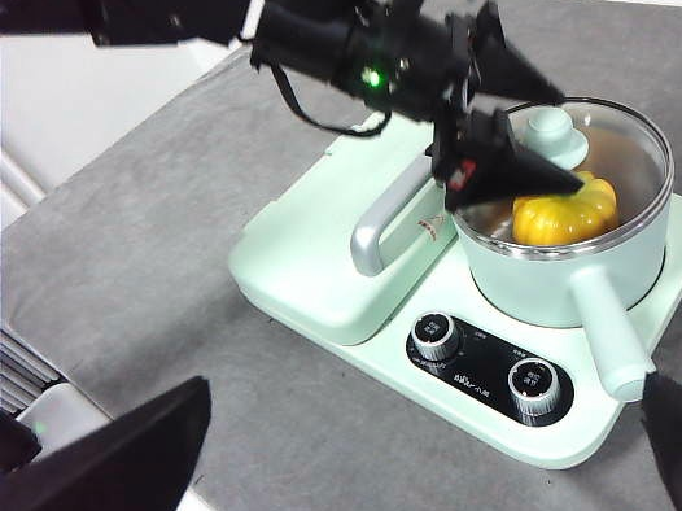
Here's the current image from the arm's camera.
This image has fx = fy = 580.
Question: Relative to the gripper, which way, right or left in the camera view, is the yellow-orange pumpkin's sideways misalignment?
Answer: Right.

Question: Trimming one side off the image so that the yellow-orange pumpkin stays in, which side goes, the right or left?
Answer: Left.

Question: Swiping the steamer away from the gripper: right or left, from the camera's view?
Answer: Right.

